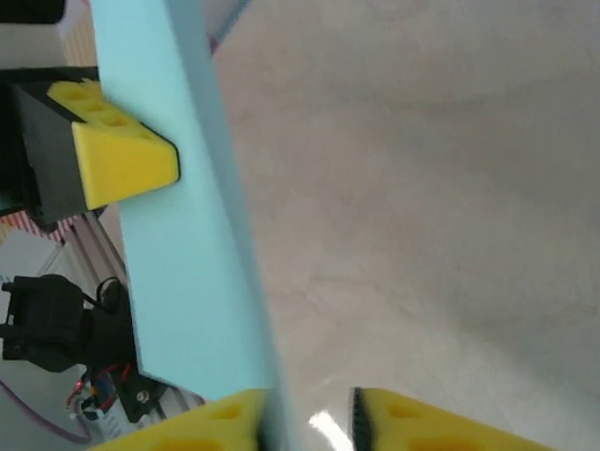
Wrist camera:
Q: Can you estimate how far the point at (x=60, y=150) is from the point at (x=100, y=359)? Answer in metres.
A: 0.40
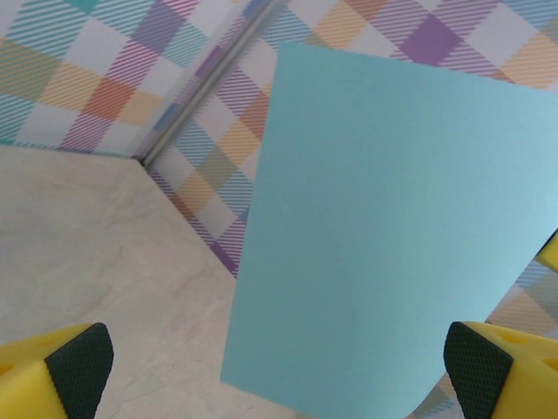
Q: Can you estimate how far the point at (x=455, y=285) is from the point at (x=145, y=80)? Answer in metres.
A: 0.73
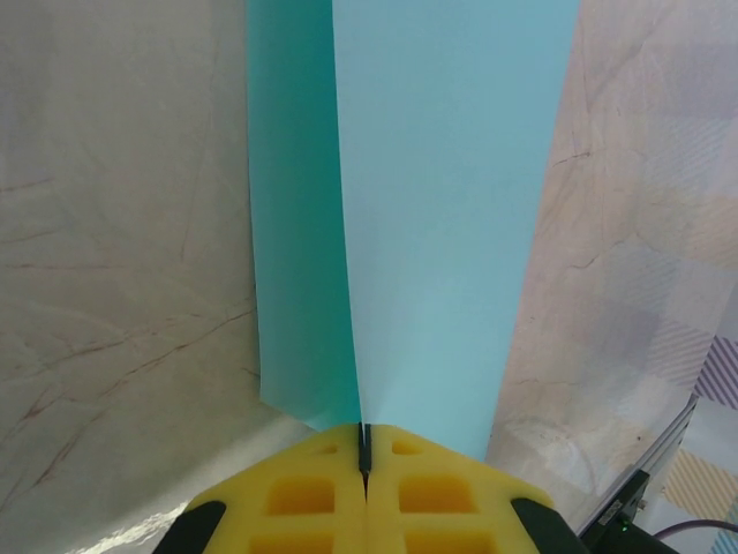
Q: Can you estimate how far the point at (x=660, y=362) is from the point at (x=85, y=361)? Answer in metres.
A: 0.41
